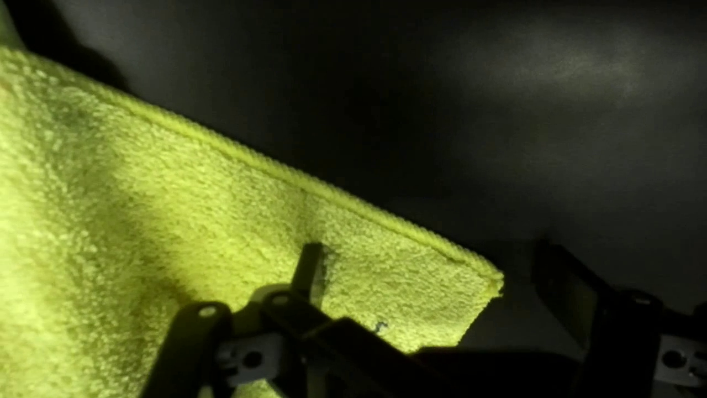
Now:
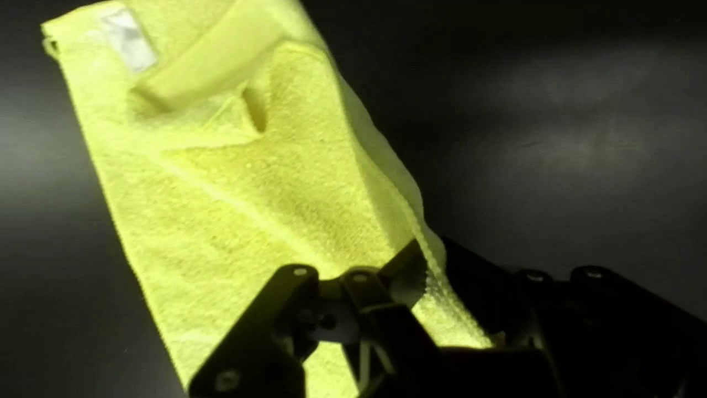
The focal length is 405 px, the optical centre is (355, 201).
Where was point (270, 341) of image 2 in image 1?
on the gripper
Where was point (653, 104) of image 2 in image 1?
[639, 172]
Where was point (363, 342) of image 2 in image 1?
on the gripper
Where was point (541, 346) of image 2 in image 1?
on the gripper
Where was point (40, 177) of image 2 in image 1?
out of view
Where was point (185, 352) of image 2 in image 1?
out of view
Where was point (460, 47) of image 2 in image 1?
[320, 37]
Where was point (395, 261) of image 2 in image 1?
on the gripper
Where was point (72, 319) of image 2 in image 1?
out of view
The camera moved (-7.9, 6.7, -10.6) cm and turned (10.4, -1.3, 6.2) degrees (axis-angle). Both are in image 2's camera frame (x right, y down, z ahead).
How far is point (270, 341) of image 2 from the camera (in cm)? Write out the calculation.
Match in image 1: it moves with the camera, so can't triangulate
Depth by eye ~ 9.5 cm
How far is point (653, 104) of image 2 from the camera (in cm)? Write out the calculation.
Match in image 1: (639, 172)
Lens distortion: small
Corrected for the turn = (639, 172) rotated by (-10.4, 1.3, -6.2) degrees = (651, 214)
Disparity in y = 214 - 104 = 110 px
Pixels from centre = 214 - 201 = 13 px
Depth = (focal length * move down - pixels from centre * move ahead) / disparity = (405 * 6.7 - 13 * (-10.6)) / 110 = (2713.5 - (-137.8)) / 110 = 2851.3 / 110 = 25.9 cm
